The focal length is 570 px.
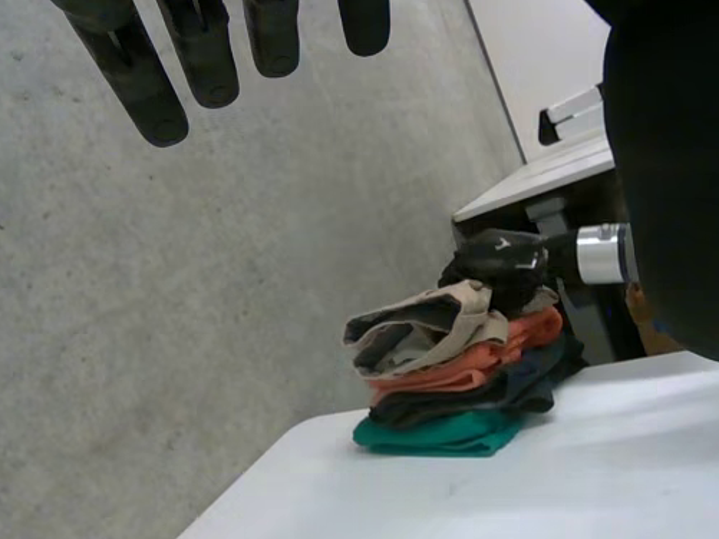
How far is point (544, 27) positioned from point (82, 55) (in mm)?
2036

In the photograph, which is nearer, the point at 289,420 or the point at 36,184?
the point at 36,184

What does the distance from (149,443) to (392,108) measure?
1.182 metres

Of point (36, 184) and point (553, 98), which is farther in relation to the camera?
point (553, 98)

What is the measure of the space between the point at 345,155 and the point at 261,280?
1.560 feet

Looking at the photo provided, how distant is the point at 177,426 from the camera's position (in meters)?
0.789

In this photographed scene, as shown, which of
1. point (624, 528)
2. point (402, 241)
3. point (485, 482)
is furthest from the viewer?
point (402, 241)

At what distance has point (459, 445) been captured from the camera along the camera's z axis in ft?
2.049

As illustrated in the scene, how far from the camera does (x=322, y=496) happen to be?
0.677 metres

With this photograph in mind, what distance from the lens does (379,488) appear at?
0.639 meters

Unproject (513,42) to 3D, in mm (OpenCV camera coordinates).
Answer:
(666, -987, 2410)

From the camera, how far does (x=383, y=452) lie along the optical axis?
0.719 m

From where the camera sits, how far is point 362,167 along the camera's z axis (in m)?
1.403

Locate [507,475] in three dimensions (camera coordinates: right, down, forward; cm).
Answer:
(14.9, 20.7, 55.9)

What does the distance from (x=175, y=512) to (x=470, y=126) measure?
1.784 metres

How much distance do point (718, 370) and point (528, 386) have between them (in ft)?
0.649

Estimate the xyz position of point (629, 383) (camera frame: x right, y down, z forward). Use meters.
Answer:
(0.309, 0.131, 0.629)

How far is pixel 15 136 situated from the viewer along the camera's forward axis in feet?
2.331

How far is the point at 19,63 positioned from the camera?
0.741m

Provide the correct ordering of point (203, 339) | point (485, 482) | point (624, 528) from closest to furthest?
point (624, 528), point (485, 482), point (203, 339)

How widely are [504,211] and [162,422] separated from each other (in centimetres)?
132.3

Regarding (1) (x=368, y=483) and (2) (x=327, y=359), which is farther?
(2) (x=327, y=359)

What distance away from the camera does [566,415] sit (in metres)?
0.623
